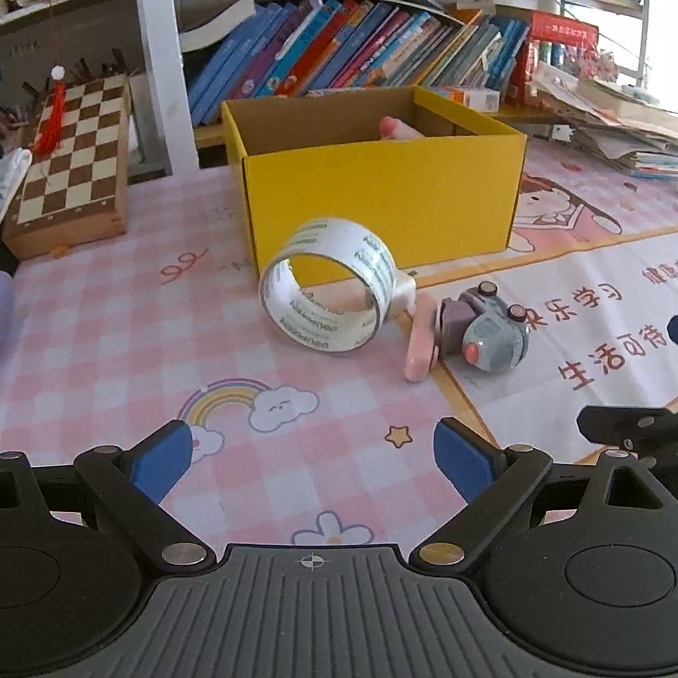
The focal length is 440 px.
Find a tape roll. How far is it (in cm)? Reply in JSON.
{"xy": [341, 241], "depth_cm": 25.8}
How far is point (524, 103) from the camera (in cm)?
72.1
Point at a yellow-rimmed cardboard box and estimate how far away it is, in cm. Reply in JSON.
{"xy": [438, 198], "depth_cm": 33.4}
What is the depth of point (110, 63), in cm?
65.5
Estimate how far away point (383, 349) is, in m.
0.30
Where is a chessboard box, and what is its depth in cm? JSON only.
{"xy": [30, 241], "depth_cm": 41.0}
